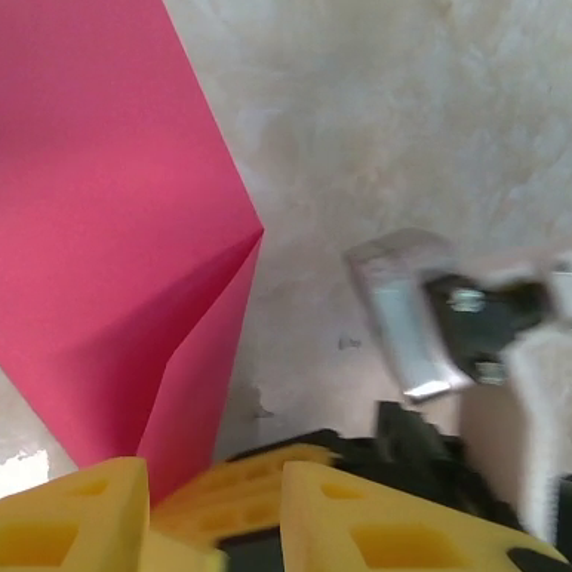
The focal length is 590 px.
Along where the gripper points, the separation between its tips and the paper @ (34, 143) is 8.6 centimetres.
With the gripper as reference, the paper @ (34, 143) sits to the left.
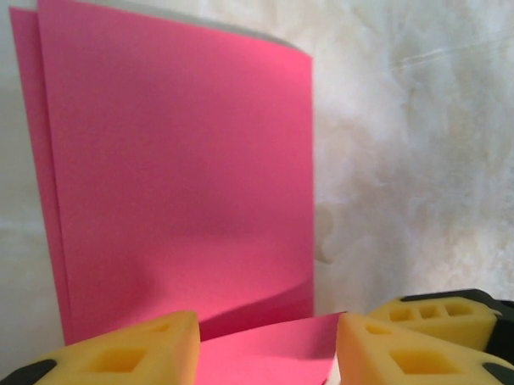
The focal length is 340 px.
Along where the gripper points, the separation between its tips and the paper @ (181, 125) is 3.5 centimetres.
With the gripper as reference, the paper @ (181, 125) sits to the left.
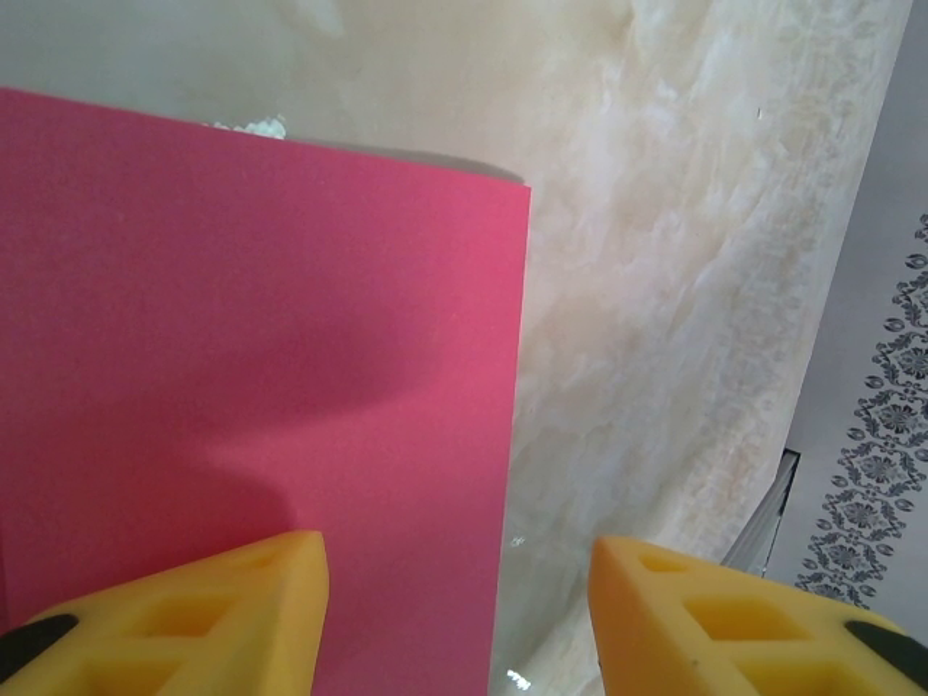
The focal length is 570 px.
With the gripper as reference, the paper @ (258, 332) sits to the left.
